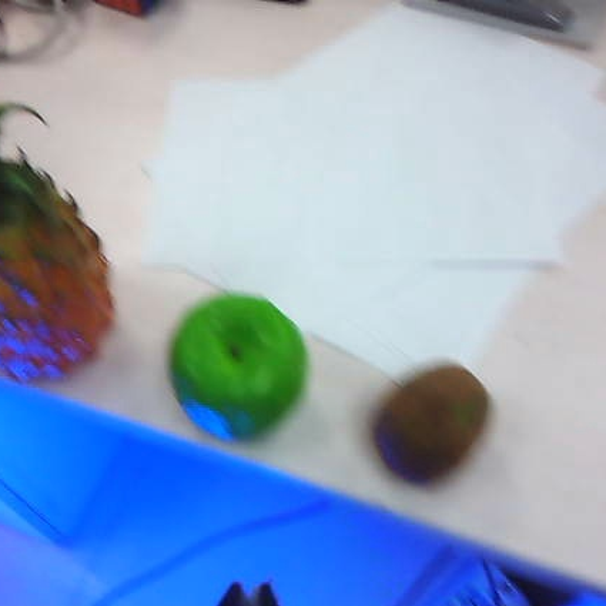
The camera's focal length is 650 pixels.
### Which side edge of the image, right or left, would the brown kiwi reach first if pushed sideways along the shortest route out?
right

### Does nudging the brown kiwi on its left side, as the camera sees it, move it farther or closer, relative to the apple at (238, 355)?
farther

